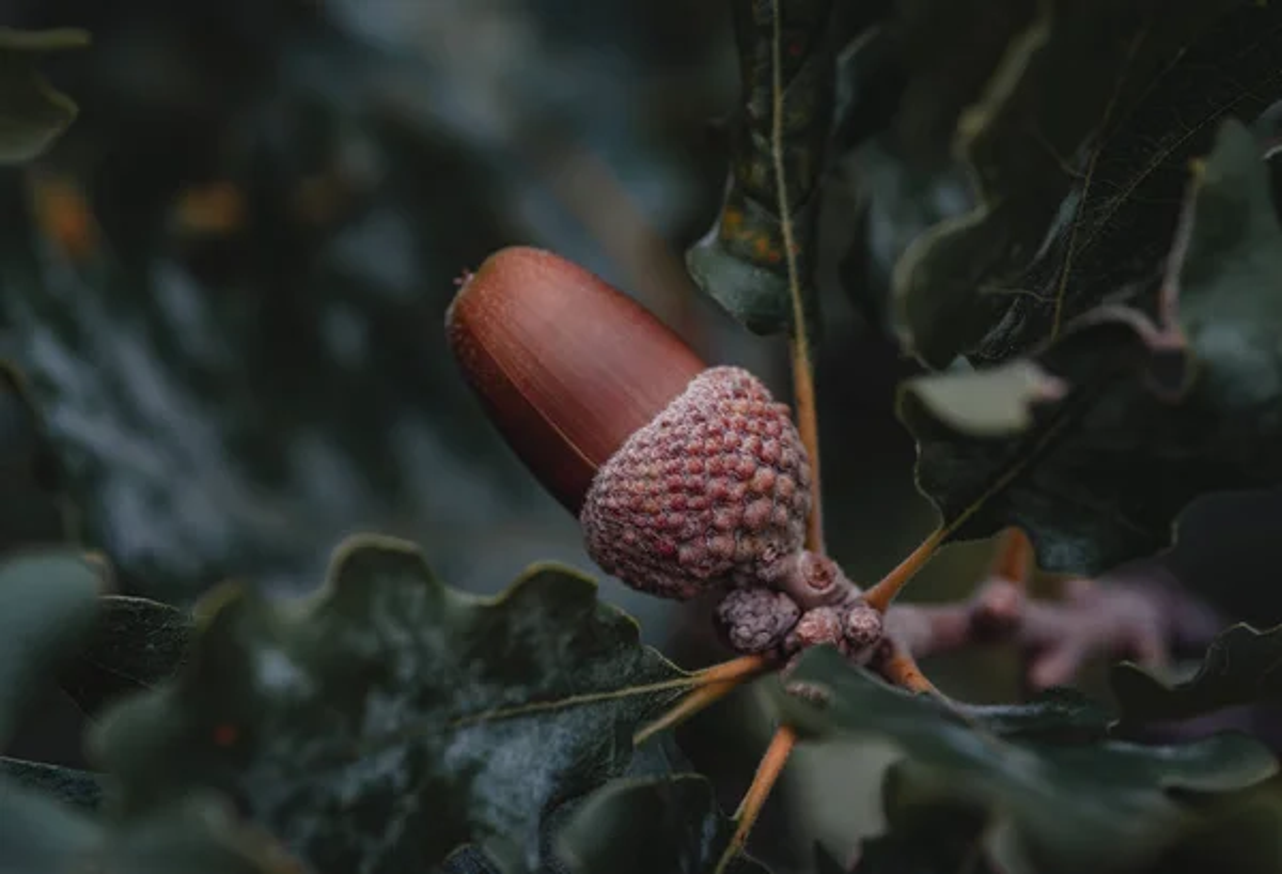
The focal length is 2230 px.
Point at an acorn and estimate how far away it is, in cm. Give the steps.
Position in the image: (639, 434)
Opposite edges: (464, 276), (827, 601)
Size in the image = sqrt((827 - 464)^2 + (601 - 276)^2) = 487 px
True size: about 3.1 cm
Distance = focal length * true size / size in the image = 2230 * 3.1 / 487 = 14.2 cm
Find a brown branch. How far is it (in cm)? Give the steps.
Position in the image: (1062, 625)
Opposite edges: (887, 629), (1216, 616)
Size in the image = sqrt((1216 - 887)^2 + (629 - 616)^2) = 329 px
True size: about 2.7 cm
Distance = focal length * true size / size in the image = 2230 * 2.7 / 329 = 18.3 cm
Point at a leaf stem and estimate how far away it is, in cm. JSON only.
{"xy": [706, 693], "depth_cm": 13.8}
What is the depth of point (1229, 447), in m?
0.123
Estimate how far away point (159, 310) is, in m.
0.221
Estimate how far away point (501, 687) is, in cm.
12.7
